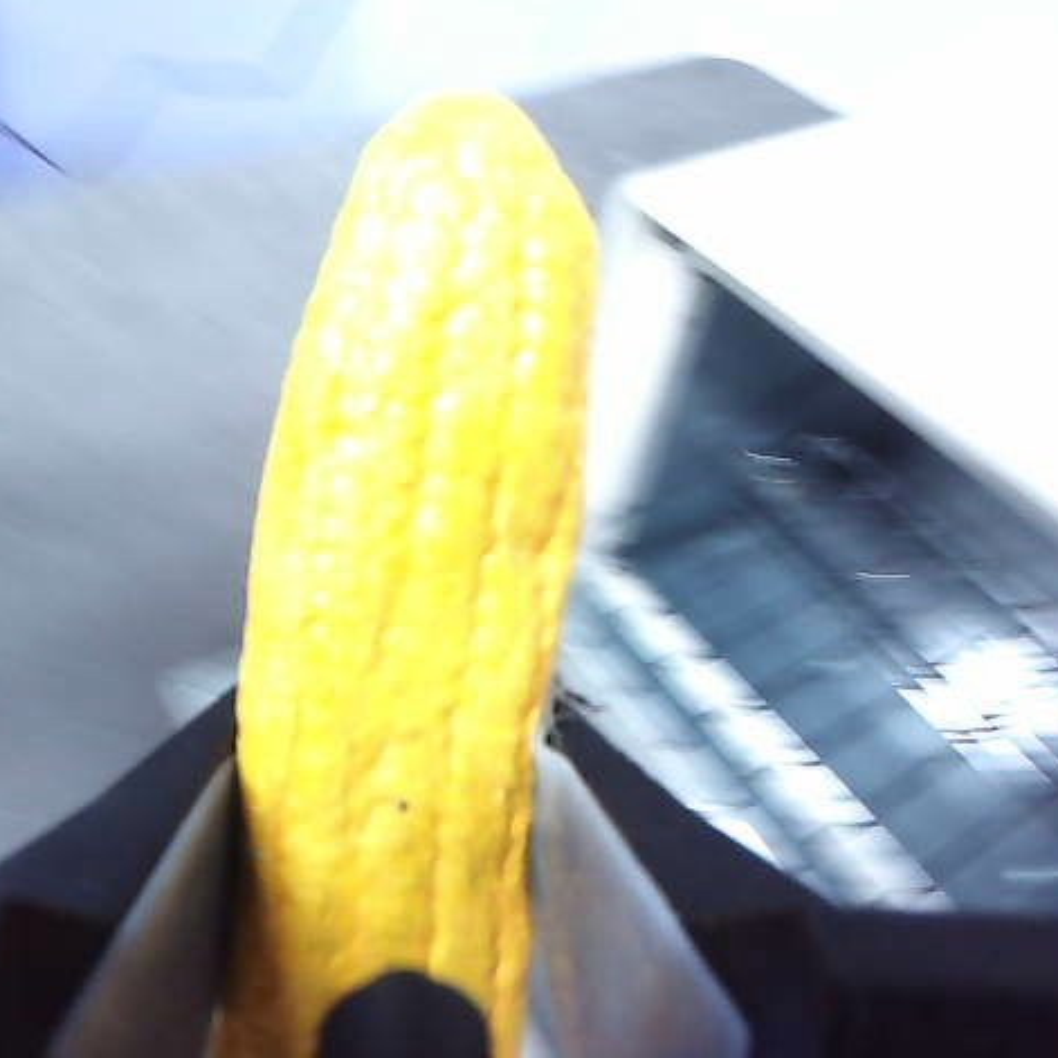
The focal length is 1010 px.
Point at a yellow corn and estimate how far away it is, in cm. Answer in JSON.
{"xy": [418, 567], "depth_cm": 9.9}
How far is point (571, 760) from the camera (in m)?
0.11
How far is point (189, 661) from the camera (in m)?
0.42
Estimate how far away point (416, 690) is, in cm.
10.0
